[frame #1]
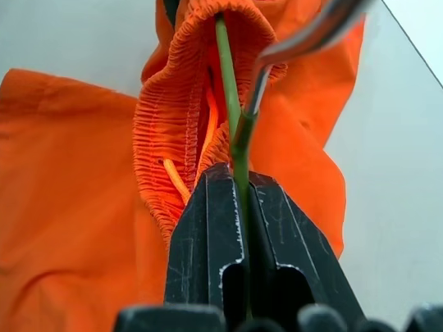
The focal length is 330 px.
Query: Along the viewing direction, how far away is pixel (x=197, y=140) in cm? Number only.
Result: 13.7
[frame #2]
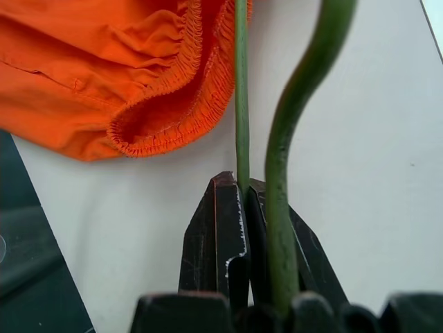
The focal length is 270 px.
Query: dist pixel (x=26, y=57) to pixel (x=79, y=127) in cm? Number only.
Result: 6.5
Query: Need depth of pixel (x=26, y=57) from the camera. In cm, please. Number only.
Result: 19.1
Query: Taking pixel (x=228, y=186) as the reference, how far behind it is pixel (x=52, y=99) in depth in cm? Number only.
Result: 11.0
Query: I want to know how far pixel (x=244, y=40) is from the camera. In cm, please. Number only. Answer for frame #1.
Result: 12.0
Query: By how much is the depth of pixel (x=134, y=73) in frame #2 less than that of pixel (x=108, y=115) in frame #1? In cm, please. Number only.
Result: 4.5
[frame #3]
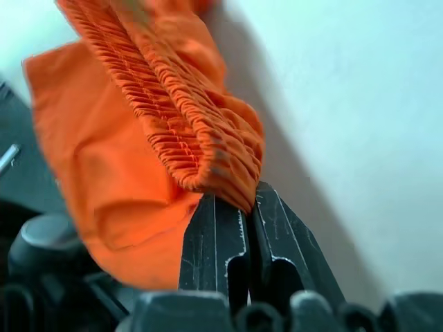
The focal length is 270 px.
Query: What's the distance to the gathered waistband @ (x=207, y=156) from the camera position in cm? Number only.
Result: 6.7
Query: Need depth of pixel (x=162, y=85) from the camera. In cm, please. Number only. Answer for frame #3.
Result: 8.8
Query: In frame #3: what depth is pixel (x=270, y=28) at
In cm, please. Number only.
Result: 23.0
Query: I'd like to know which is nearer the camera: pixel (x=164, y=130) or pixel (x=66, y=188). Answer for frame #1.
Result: pixel (x=164, y=130)
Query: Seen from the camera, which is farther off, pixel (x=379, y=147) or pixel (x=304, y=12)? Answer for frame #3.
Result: pixel (x=304, y=12)
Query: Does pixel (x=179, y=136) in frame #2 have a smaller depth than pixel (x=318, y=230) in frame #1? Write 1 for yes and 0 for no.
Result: 0
